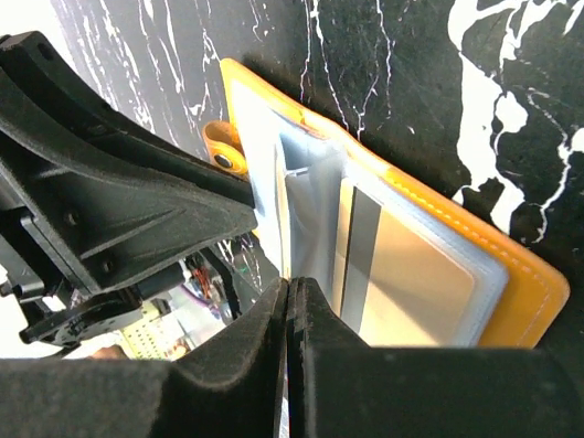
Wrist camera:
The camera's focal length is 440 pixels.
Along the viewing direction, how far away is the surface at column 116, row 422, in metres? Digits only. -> 0.031
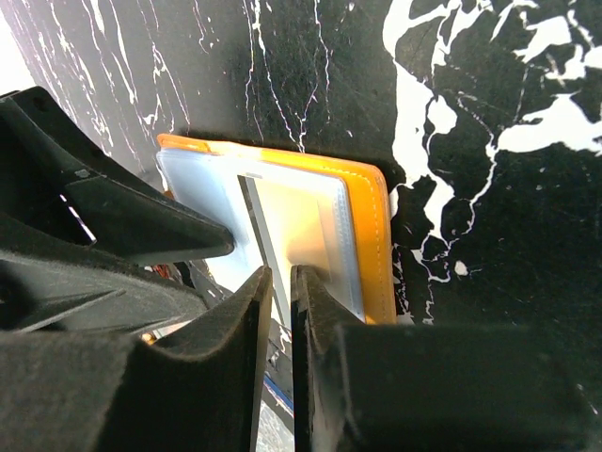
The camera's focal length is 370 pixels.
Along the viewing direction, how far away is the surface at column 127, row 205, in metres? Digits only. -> 0.182
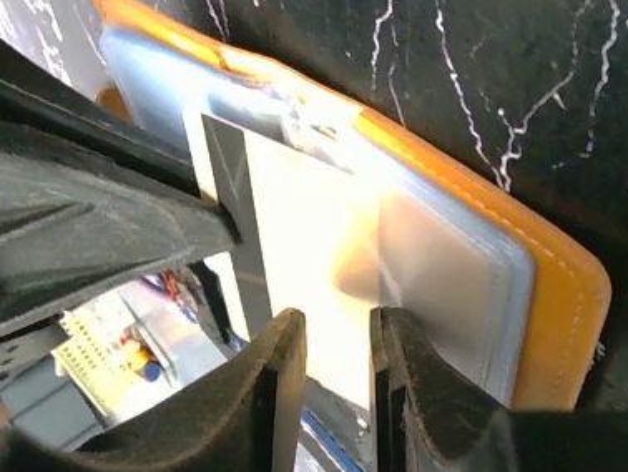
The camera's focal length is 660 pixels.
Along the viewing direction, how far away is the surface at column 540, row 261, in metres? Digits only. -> 0.099
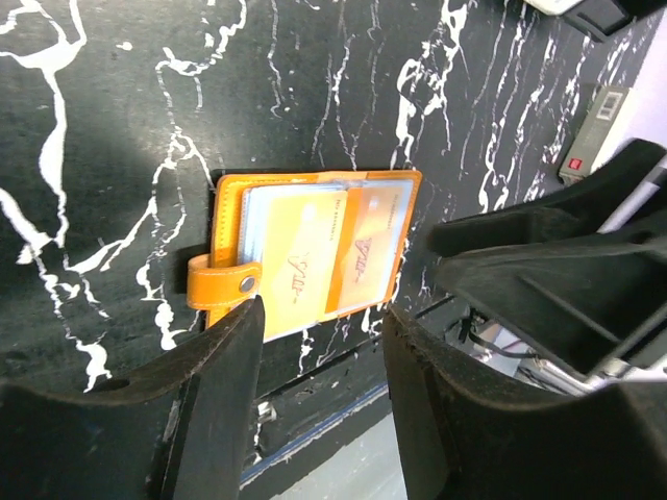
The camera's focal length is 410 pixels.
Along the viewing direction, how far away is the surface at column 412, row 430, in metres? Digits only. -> 0.096
